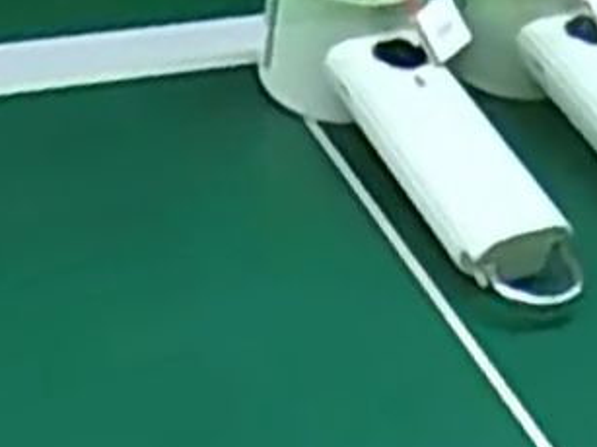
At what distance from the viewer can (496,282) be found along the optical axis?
513mm

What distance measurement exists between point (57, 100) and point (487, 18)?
179 mm

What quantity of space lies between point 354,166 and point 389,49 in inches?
2.35

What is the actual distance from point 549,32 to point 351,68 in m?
0.086

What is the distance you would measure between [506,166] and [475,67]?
115 mm

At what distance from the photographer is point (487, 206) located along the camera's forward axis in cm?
51.4

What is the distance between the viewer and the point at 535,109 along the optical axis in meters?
0.627

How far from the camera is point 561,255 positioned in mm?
526

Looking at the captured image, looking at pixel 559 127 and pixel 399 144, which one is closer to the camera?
pixel 399 144

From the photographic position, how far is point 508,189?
0.516 meters

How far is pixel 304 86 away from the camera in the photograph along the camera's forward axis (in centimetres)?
60.8

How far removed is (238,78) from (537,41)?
0.418 feet

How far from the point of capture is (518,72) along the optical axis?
2.046 ft

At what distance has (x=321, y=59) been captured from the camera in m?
0.582

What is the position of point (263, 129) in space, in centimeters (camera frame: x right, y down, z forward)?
(-1.4, -3.7, 59.9)

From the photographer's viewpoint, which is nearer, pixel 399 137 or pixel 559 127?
pixel 399 137

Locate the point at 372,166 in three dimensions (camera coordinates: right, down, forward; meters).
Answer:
(0.030, -0.023, 0.607)

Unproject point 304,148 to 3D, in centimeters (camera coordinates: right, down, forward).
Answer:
(0.3, -3.0, 60.0)

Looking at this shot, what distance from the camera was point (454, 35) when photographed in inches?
22.70

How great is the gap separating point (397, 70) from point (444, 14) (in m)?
0.028
